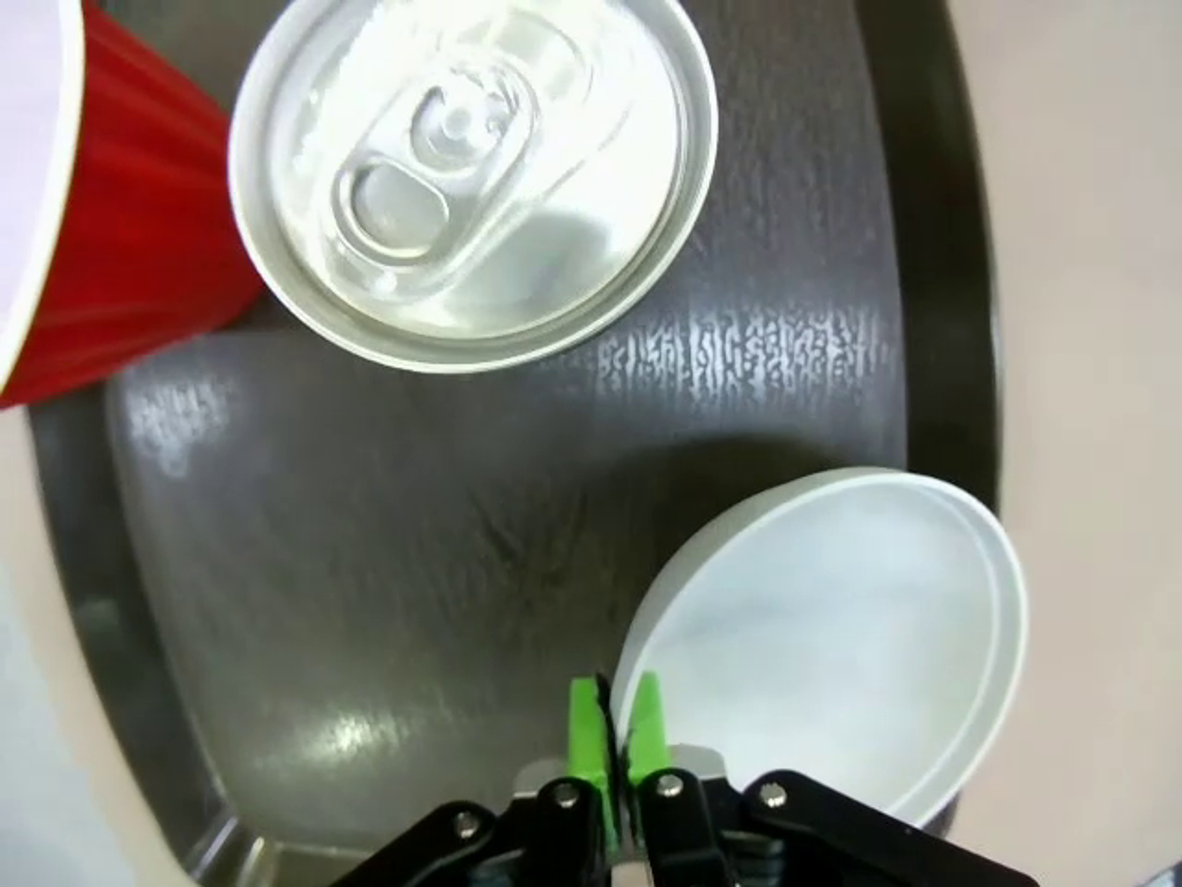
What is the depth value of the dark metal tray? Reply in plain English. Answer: The camera depth at the dark metal tray is 191 mm.
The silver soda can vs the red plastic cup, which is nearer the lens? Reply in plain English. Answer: Comparing the silver soda can with the red plastic cup, the nearer to the camera is the silver soda can.
